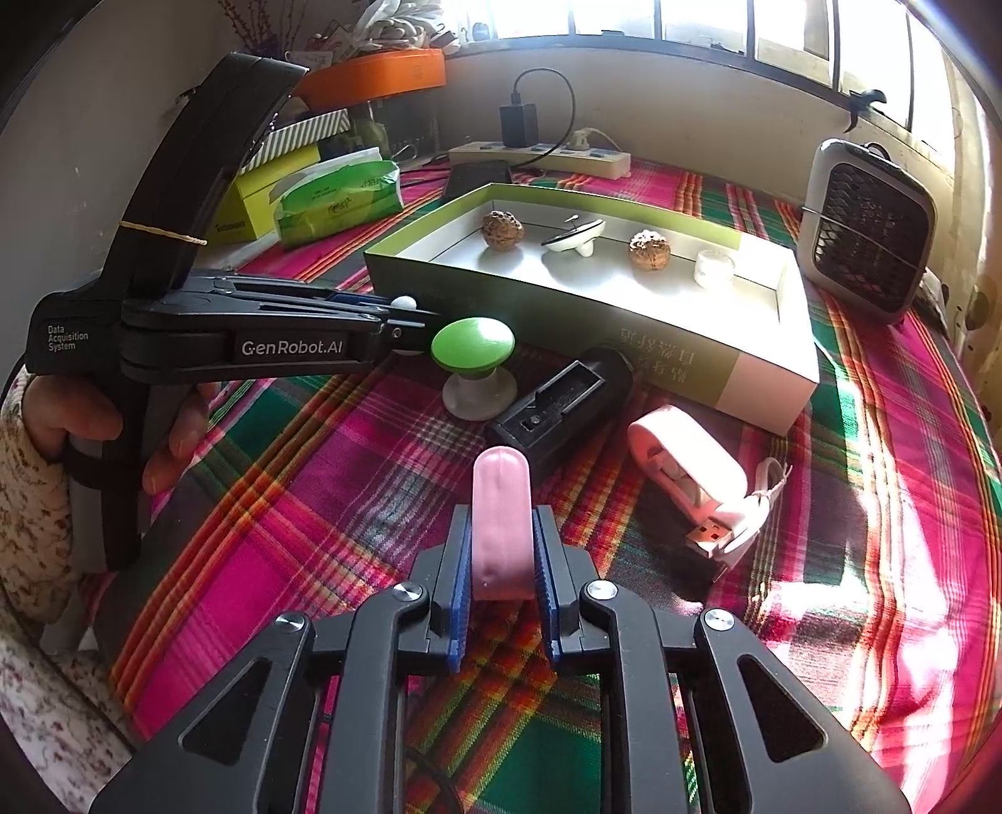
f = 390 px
**Up or down in the image: which way must the box at (736, 351) move to reach the plaid cloth at (318, 484)?**
Down.

**Which direction, right or left, gets the box at (736, 351) over to the green round lid at (478, 343)?**
Left.

**I'm curious, is the green round lid at (478, 343) narrower than 0.06m?**
Yes.

**From the camera's view, to reach the plaid cloth at (318, 484), which way must the green round lid at (478, 343) travel horizontally?**
Left.

**In the image, to move the plaid cloth at (318, 484) to the green round lid at (478, 343), is the direction down or up?**
Up.

